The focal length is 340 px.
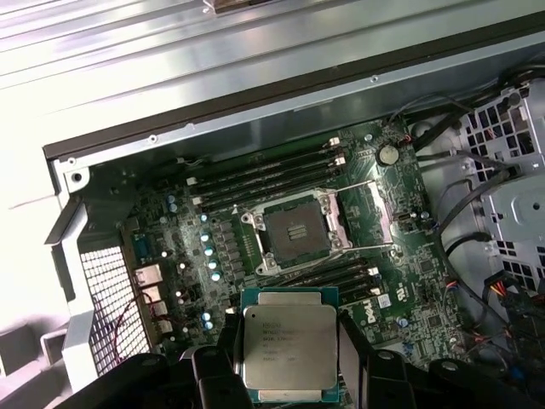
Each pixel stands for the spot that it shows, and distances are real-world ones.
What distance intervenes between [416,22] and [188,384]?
425mm

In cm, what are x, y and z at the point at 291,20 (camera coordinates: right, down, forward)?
(2.3, -21.5, 37.7)

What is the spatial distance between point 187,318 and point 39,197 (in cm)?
19.4

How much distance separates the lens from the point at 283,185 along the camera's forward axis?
0.348 meters

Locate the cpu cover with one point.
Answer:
[381,215]

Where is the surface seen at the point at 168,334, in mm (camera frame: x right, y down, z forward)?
(-102, 123, 334)

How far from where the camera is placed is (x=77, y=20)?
37.3cm

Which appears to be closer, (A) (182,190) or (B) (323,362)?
(B) (323,362)

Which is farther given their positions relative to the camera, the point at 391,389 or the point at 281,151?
the point at 281,151

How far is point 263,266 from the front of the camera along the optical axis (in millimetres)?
347

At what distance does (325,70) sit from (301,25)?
0.708ft

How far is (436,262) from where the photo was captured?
0.353m

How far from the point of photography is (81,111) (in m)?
0.371

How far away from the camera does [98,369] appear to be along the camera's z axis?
0.200 meters

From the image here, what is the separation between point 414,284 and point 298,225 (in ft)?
0.449

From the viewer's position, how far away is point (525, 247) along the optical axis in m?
0.321

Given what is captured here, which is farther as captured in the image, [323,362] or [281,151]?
[281,151]

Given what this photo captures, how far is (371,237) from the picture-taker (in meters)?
0.351
